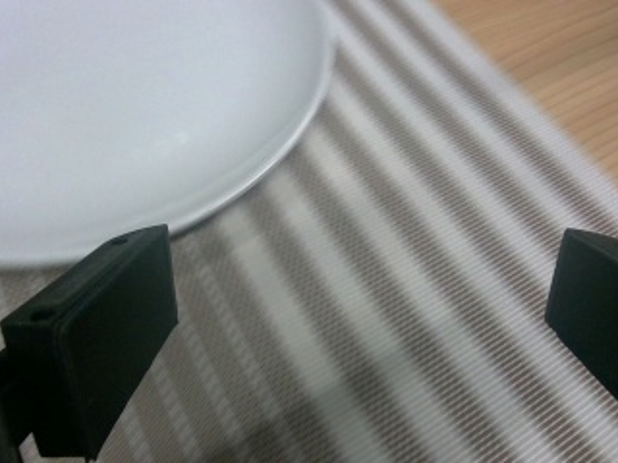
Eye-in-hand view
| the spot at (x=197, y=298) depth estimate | 14.4 cm |
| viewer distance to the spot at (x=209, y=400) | 13.0 cm |
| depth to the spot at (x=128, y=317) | 7.7 cm |
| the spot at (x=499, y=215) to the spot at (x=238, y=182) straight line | 10.1 cm |
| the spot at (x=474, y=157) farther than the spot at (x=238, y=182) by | 3.0 cm |
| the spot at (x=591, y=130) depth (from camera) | 18.2 cm |
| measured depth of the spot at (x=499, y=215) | 16.2 cm |
